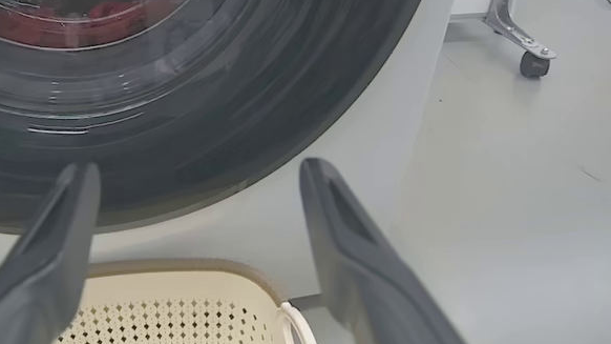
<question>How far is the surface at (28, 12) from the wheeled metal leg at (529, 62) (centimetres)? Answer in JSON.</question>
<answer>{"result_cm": 101.3}</answer>
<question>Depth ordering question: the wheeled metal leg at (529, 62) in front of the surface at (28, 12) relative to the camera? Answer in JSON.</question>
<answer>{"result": false}</answer>
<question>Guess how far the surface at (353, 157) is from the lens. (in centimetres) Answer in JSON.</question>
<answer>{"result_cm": 45.0}</answer>
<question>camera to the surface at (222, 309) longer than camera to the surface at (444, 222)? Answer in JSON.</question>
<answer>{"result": false}</answer>
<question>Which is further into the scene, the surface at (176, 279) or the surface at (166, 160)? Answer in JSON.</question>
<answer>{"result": "surface at (176, 279)"}</answer>
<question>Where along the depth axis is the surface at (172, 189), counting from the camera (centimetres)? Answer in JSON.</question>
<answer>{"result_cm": 36.3}</answer>
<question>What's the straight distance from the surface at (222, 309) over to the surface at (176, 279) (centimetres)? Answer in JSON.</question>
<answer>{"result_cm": 5.2}</answer>
